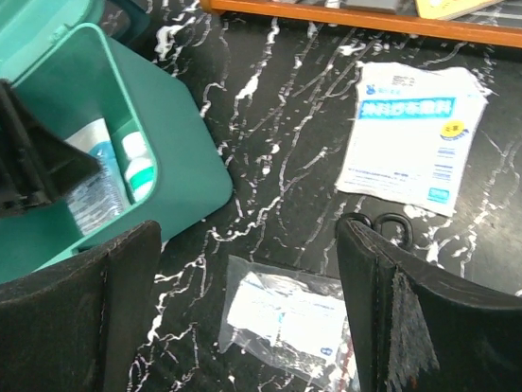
I need to know whether the kit is less than 0.07 m from the hand's fingertips. (yes/no)
No
Relative to the gripper, how far over to the left or right is the white sachet (metres)?
Right: 0.12 m
Determine the axial distance between the fingertips and the white sachet. Report lengths in metres.
Around 0.13 m
